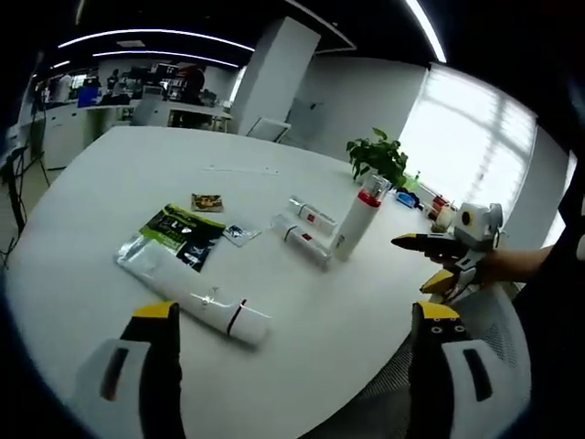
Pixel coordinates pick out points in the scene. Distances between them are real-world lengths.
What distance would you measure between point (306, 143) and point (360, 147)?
2580 millimetres

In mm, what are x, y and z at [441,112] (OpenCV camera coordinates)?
(1892, -1370, 1682)

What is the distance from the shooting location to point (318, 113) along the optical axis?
3.107 meters

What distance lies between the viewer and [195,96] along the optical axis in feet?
8.765

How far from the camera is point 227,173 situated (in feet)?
1.679

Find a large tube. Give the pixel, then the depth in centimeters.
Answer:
(196, 296), 16.6 centimeters

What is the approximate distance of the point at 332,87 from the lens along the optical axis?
284.7 centimetres

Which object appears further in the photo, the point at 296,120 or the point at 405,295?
the point at 296,120

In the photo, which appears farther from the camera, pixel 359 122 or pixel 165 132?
pixel 359 122

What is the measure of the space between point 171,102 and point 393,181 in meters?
3.081

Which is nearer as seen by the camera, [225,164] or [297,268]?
[297,268]

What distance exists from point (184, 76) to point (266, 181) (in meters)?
4.310

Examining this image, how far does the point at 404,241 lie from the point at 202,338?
0.333m

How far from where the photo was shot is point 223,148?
0.710 metres

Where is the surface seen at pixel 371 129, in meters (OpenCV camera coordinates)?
(1.100, -1.303, 2.461)

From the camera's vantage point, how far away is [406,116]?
2058 mm

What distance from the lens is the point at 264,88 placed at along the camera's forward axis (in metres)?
2.362

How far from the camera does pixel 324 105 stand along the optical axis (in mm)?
3001
